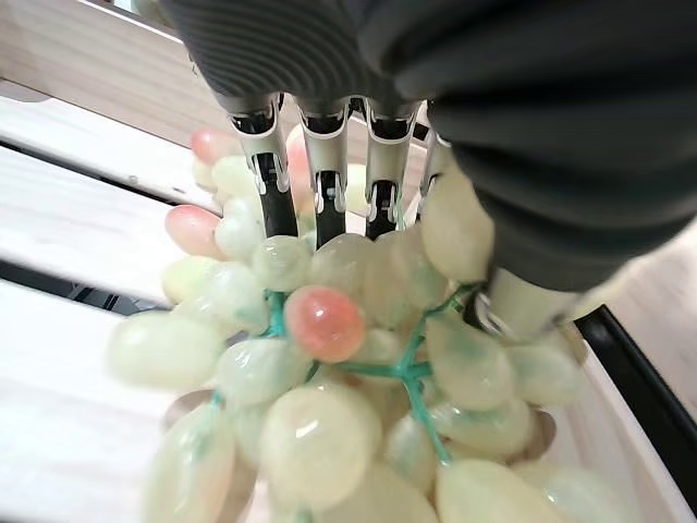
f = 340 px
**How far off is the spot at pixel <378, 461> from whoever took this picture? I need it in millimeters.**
About 77 mm from the camera.

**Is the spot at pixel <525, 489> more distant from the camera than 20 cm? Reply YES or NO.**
NO

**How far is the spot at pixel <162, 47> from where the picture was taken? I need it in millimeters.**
The camera is 216 mm from the spot at pixel <162, 47>.

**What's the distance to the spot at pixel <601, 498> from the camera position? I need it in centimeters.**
Somewhere near 8.3 cm.

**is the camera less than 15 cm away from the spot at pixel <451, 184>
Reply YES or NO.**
YES

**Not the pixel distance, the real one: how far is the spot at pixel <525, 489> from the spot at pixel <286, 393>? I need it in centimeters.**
About 5.6 cm apart.

